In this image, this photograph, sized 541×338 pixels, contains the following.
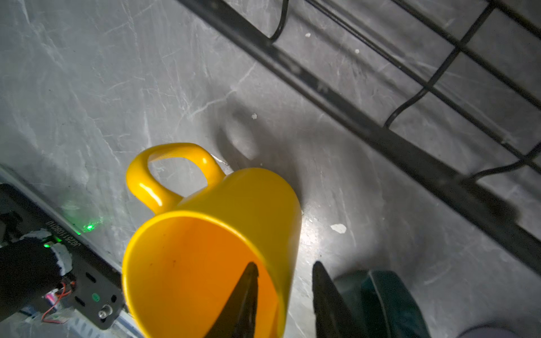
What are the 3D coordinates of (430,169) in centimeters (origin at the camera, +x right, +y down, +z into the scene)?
(11.5, 0.5, 14.9)

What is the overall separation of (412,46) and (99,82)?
0.276 meters

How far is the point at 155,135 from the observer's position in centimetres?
18.4

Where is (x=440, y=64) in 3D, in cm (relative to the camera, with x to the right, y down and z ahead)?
(11.1, -6.6, 13.5)

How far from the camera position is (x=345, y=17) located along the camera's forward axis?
0.140 m

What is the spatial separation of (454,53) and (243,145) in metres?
0.169

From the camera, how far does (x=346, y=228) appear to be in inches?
6.63

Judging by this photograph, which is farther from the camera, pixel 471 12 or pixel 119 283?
pixel 119 283

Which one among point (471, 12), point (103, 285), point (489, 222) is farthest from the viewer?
point (103, 285)

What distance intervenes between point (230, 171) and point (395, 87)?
15.1 cm

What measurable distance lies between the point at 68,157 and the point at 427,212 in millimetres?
359

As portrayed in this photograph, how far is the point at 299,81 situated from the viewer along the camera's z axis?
153mm

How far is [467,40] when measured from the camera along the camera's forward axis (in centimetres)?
12.9

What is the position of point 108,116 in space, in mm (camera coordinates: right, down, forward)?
(-175, -44, 189)

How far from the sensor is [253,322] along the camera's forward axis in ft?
0.259

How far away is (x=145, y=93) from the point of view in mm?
178

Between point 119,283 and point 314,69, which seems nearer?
point 314,69

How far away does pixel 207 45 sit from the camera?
16.0 centimetres

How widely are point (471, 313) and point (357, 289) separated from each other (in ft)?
0.372

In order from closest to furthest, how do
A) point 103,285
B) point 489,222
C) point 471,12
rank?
1. point 471,12
2. point 489,222
3. point 103,285

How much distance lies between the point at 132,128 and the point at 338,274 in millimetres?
240

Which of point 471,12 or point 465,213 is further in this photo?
point 465,213

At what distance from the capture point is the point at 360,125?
151 millimetres
